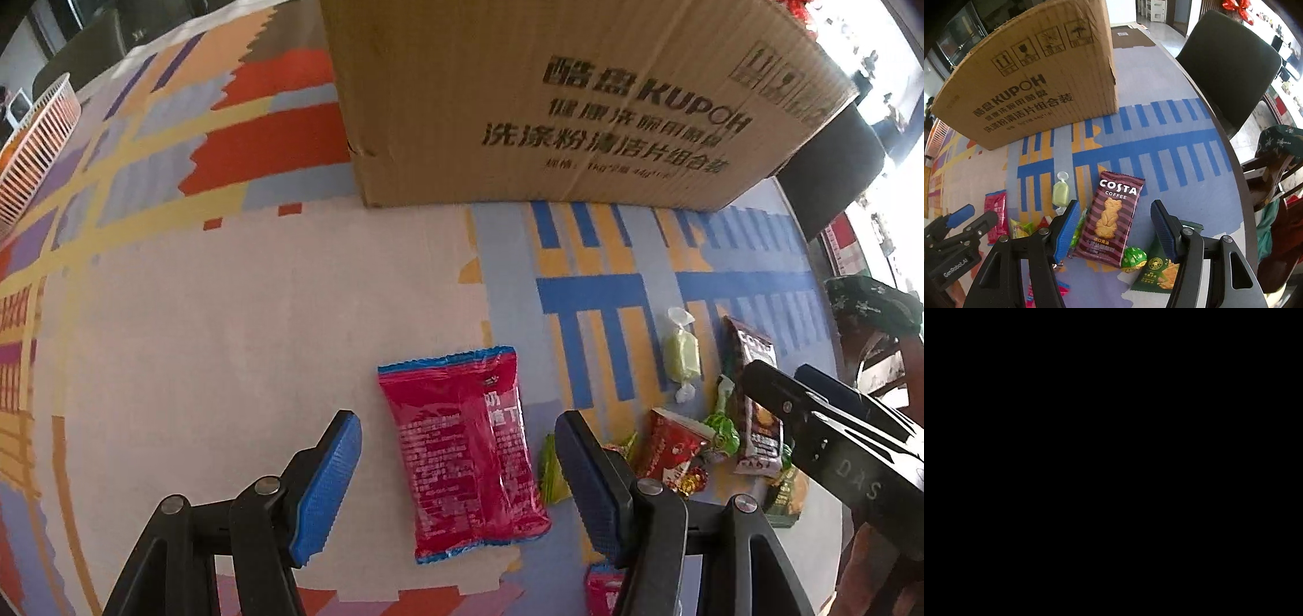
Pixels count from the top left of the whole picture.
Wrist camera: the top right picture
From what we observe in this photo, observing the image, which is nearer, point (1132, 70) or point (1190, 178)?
point (1190, 178)

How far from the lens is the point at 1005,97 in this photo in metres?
0.103

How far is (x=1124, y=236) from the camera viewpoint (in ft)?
0.383

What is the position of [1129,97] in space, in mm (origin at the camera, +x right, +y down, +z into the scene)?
(20, -94, 191)

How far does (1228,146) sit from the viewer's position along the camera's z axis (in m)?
0.152

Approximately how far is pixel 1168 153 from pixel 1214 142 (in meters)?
0.071

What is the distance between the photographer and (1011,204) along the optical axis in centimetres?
15.5

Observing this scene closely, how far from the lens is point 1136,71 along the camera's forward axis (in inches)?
8.34

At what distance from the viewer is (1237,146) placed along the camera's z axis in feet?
2.892

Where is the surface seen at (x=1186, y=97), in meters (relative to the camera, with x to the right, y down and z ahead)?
(0.105, -0.097, 0.184)

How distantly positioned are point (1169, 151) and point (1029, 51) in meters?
0.169

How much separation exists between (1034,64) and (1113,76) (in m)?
0.072

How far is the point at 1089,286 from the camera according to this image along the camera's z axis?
0.381 feet

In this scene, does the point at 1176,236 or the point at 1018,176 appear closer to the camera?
the point at 1176,236

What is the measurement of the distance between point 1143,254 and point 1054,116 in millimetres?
177

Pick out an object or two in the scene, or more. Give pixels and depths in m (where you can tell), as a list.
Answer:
- dark green cracker pack (1162, 272): 0.109 m
- maroon Costa cookie pack (1111, 219): 0.125 m
- dark chair (1229, 62)
- green foil candy (1133, 257): 0.107 m
- pale green candy (1061, 193): 0.145 m

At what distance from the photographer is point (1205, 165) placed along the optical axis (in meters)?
0.149

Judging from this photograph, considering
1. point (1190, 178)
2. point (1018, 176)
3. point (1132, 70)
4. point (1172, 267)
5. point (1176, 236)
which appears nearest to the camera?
point (1176, 236)
